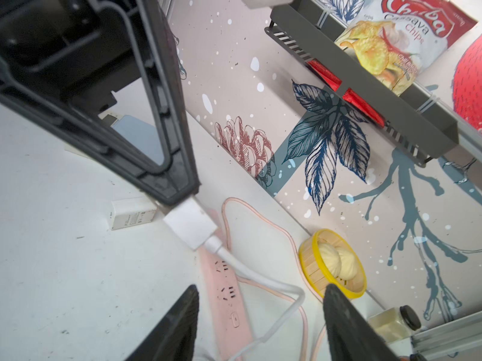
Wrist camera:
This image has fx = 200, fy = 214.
If the gripper were directly over the white adapter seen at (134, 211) but should be over the pink power strip, which way should it shift to correct the error, left or right?
=> right
Which side of the white adapter, right or left in the camera view, faces away from the pink power strip?
=> left
With a dark bar growing down from the image's top, would the pink power strip stay uncovered longer than the white adapter?
=> yes
